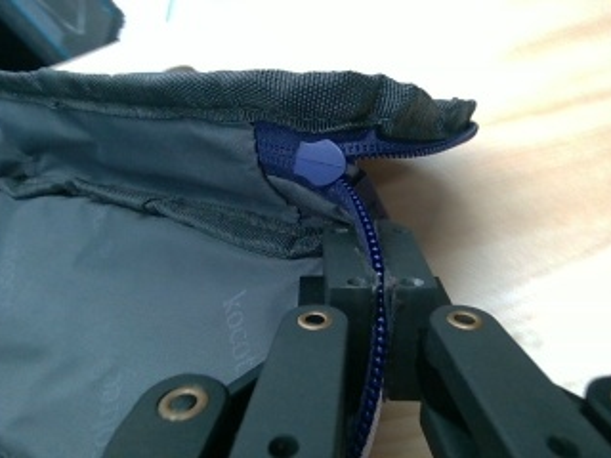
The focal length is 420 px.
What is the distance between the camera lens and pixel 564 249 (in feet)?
0.45

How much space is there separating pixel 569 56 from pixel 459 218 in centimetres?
9.8

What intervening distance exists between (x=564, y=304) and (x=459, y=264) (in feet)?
0.12

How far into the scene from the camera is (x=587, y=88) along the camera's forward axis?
0.552 feet

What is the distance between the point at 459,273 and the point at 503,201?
0.04 m

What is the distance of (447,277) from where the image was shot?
148 mm

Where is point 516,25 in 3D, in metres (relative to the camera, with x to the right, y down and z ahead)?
(0.106, -0.102, 0.200)

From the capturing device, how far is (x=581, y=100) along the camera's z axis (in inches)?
6.55

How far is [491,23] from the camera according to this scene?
0.21 meters

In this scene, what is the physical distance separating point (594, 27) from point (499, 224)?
11.5 cm

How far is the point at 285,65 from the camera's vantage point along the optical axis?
247mm

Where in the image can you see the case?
(98,287)

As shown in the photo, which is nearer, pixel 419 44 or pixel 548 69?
pixel 548 69

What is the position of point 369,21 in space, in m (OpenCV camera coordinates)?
(0.038, -0.122, 0.242)

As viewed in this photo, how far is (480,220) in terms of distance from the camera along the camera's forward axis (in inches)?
6.08

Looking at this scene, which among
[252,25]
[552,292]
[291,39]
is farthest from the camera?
[252,25]

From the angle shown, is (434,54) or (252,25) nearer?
(434,54)

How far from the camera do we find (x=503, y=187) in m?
0.16
